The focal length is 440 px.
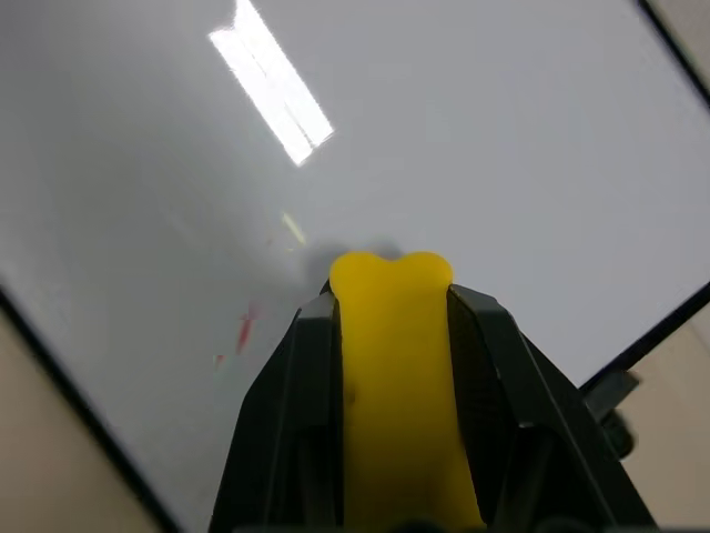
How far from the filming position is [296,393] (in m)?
0.066

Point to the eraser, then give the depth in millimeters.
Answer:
(396, 366), 88 millimeters

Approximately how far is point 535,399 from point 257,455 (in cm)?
4.1

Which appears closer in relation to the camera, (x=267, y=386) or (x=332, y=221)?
(x=267, y=386)

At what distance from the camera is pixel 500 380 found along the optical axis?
0.066m

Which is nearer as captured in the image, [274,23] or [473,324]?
[473,324]

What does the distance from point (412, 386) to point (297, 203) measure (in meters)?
0.060

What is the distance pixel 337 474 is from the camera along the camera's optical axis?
0.069 metres

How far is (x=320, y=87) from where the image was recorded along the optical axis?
123mm

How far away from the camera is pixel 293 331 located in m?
0.077

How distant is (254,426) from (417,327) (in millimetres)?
42

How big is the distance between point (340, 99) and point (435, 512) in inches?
4.10

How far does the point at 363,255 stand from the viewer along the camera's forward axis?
0.325 ft

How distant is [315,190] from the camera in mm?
122

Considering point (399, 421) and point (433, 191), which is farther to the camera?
point (433, 191)

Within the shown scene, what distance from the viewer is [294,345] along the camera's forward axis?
7.3cm

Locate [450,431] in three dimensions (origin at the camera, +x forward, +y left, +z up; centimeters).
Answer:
(8.2, -1.9, -3.1)

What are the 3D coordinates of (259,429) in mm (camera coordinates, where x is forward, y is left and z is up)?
(63, 13, -24)
